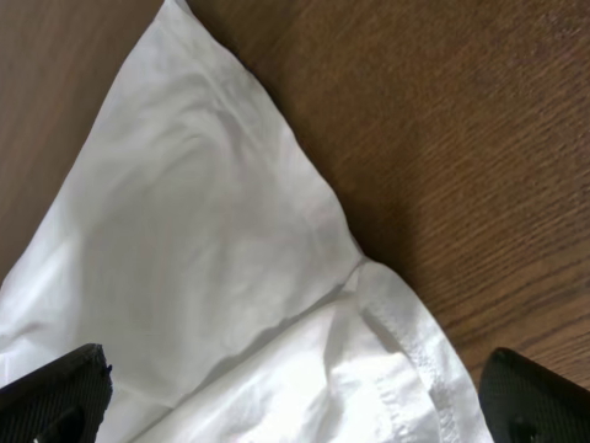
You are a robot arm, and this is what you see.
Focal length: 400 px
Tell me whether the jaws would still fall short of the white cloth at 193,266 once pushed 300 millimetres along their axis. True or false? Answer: false
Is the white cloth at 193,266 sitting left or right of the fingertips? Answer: left
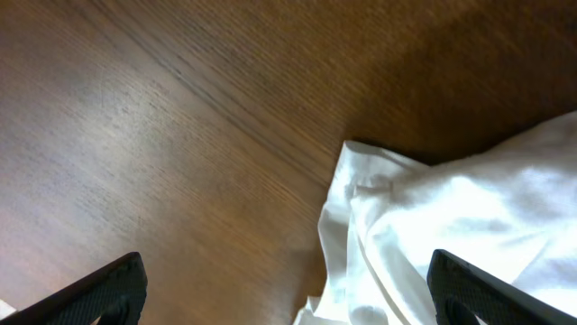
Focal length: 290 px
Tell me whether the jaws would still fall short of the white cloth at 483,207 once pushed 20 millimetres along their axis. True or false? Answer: true
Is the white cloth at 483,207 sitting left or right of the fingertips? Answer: right
